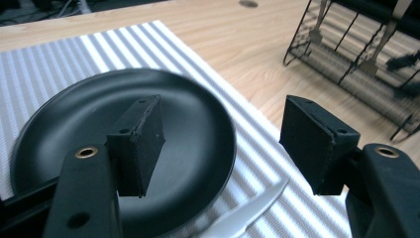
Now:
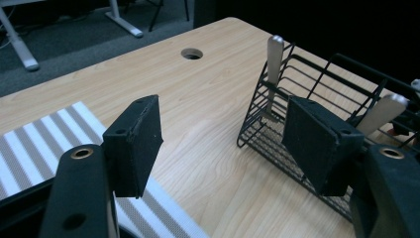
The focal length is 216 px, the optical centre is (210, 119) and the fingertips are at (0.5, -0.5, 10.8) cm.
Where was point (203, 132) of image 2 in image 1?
[255, 52]
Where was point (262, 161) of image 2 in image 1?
[304, 76]
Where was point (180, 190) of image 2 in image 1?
[235, 80]
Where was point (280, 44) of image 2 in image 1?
out of view
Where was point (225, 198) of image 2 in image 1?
[270, 92]
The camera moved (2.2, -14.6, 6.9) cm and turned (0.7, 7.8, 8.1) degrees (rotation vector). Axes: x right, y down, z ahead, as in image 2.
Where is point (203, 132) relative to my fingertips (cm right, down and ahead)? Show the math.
Match in image 1: (255, 52)
Lens distortion: small
With the camera's turn undone = (255, 52) rotated by (-0.7, -7.8, -8.1) degrees = (216, 52)
Shift in y = 52 - 132 = -80 px
Pixels from centre = 52 - 119 = -67 px
Depth = (focal length · move down - pixels from centre · move ahead) / shift = (216 · (-14.6) - (-67) · 6.9) / (-80) = (-3153.6 - (-462.3)) / (-80) = -2691.3 / (-80) = 33.6 cm
Right of the camera = (x - centre x) · depth / focal length = (203 - 210) · 33.6 / 216 = -1.1 cm
Down from the camera = (y - centre y) · depth / focal length = (132 - 119) · 33.6 / 216 = 2.0 cm
Offset = (right, down, depth) - fingertips = (-1.1, 2.0, 33.6) - (0.5, -0.5, 10.8) = (-1.6, 2.5, 22.8) cm
Is that point where the fingertips would close? no
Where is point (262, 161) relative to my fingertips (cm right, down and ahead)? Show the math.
Match in image 1: (304, 76)
Lens distortion: small
With the camera's turn undone = (304, 76) rotated by (-0.7, -7.8, -8.1) degrees = (264, 70)
Shift in y = 70 - 161 = -91 px
Pixels from centre = 70 - 119 = -49 px
Depth = (focal length · move down - pixels from centre · move ahead) / shift = (216 · (-14.6) - (-49) · 6.9) / (-91) = (-3153.6 - (-338.1)) / (-91) = -2815.5 / (-91) = 30.9 cm
Right of the camera = (x - centre x) · depth / focal length = (262 - 210) · 30.9 / 216 = 7.4 cm
Down from the camera = (y - centre y) · depth / focal length = (161 - 119) · 30.9 / 216 = 6.0 cm
Offset = (right, down, depth) - fingertips = (7.4, 6.0, 30.9) - (0.5, -0.5, 10.8) = (6.9, 6.5, 20.1) cm
Is that point where the fingertips would close? no
